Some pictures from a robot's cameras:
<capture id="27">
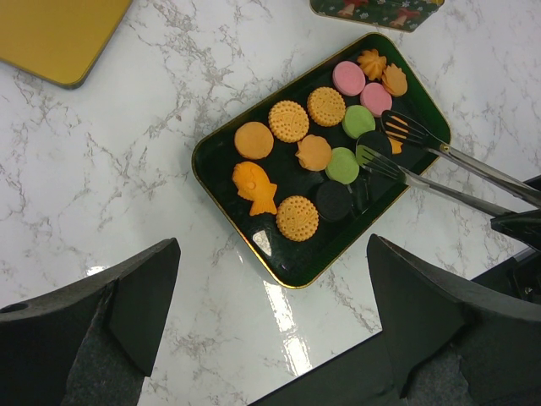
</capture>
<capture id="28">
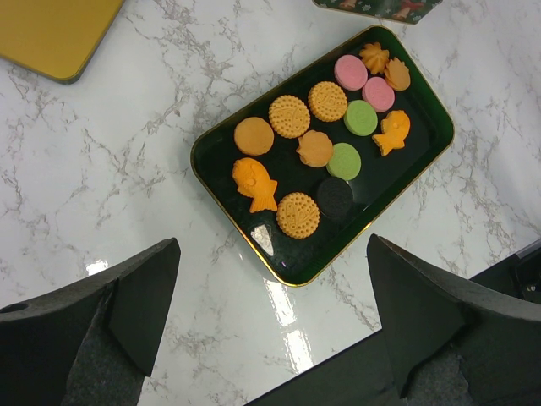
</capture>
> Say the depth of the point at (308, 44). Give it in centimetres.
40.1 cm
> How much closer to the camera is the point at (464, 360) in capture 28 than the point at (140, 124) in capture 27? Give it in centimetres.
25.6 cm
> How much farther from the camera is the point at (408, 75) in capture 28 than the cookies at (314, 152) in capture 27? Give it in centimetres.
5.6 cm
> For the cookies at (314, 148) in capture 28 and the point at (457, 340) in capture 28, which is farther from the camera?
the cookies at (314, 148) in capture 28
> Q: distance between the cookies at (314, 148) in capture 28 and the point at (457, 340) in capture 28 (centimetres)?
30.0 cm
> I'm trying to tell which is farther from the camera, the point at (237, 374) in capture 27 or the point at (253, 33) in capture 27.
the point at (253, 33) in capture 27
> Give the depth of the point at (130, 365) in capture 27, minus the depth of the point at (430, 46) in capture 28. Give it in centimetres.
-37.0 cm
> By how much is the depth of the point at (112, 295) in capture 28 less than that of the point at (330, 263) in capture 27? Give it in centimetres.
26.1 cm
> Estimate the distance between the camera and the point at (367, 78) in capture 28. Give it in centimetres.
41.7 cm
